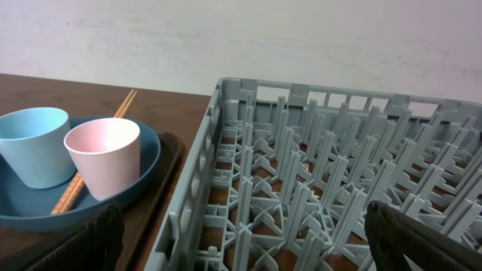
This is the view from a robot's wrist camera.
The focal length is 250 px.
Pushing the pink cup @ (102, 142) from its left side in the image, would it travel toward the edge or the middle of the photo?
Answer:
the middle
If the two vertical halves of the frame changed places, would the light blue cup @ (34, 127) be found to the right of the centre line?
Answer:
yes
